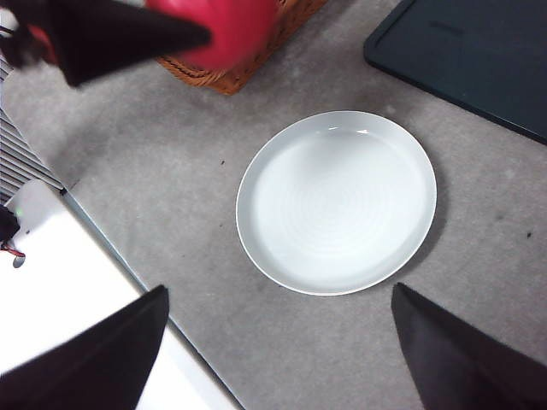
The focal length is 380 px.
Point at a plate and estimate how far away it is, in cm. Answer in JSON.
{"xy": [335, 201], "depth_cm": 36.6}
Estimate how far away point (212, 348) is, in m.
0.352
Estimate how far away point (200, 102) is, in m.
0.487
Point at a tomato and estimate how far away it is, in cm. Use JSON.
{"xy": [224, 29], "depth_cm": 23.1}
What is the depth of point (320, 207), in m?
0.368
